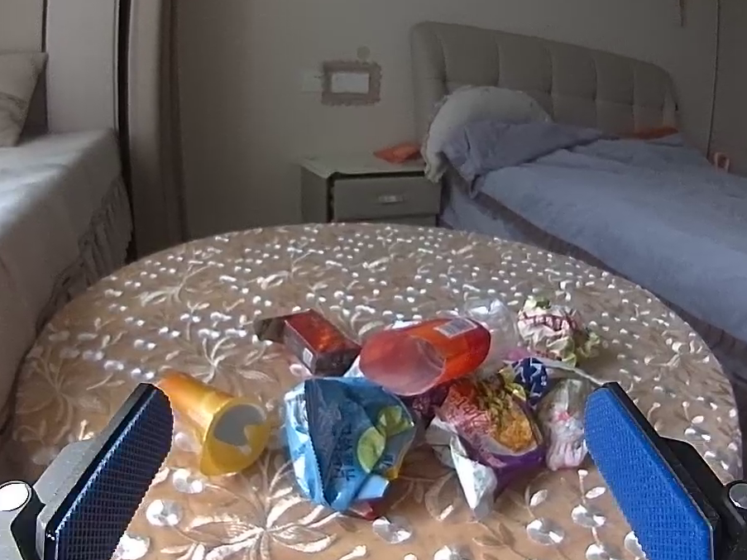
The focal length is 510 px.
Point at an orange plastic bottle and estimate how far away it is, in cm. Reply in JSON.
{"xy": [427, 355], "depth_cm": 29.9}
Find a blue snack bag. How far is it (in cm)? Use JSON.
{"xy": [344, 440], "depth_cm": 28.6}
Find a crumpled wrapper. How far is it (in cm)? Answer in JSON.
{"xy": [555, 332], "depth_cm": 44.1}
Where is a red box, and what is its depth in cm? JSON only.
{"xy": [319, 338], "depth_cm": 42.7}
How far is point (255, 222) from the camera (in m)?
2.118
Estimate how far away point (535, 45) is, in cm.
230.4
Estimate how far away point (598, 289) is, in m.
0.643
